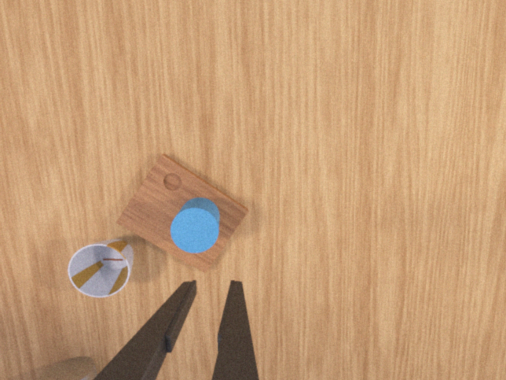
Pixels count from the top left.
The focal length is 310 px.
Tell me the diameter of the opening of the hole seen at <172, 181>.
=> About 19 millimetres.
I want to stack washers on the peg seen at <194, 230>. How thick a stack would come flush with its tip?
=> About 61 millimetres.
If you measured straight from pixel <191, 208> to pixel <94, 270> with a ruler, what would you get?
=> About 146 millimetres.
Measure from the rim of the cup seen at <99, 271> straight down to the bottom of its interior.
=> About 47 millimetres.
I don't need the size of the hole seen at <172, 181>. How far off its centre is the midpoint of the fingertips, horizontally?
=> About 53 millimetres.
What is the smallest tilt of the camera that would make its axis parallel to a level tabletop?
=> About 81 degrees.
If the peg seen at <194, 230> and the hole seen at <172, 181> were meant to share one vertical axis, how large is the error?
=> About 47 millimetres.
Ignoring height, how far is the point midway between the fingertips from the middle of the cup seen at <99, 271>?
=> About 133 millimetres.
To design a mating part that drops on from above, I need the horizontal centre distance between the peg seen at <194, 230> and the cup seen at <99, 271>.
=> About 104 millimetres.
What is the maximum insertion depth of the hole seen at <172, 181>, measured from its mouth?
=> About 4 millimetres.
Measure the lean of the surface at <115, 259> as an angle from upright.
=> About 90 degrees.
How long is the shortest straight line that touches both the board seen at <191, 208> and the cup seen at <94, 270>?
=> About 15 millimetres.
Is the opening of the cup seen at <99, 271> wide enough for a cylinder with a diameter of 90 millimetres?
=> No.
